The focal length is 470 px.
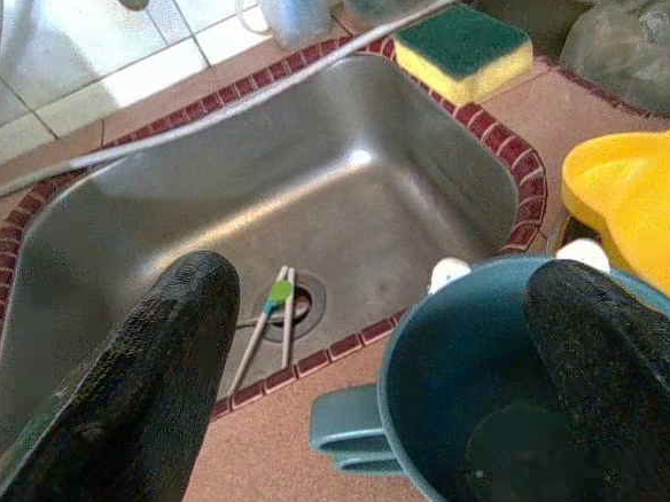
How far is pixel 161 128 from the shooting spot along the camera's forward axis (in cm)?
46.1

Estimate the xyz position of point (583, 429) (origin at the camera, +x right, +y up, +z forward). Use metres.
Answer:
(0.043, -0.031, 0.078)

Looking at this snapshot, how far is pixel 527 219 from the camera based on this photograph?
26.2 cm

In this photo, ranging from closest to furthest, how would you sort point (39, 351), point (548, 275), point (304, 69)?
point (548, 275) < point (39, 351) < point (304, 69)

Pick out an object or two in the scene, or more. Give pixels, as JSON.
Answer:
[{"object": "teal cup", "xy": [495, 399]}]

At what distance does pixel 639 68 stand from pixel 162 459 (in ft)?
1.830

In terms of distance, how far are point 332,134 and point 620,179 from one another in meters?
0.352

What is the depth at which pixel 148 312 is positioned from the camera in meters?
0.075

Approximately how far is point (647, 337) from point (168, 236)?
517 mm

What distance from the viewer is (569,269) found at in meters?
0.088

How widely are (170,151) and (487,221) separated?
0.313 metres

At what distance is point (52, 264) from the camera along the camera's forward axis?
436 mm

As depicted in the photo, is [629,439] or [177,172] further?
[177,172]

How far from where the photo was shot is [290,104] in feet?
1.545

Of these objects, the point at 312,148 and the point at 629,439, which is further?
the point at 312,148

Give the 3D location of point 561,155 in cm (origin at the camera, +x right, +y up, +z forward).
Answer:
(14.1, 6.0, 28.2)

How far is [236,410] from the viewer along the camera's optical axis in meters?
0.242

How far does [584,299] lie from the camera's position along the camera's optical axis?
78 millimetres
